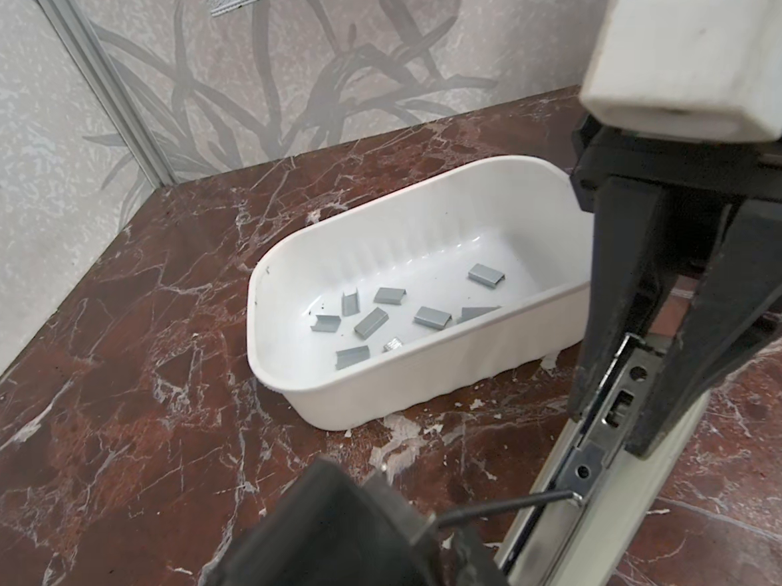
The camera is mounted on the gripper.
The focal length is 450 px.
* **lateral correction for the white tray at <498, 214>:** Right.
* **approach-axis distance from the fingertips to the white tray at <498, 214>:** 308 millimetres.
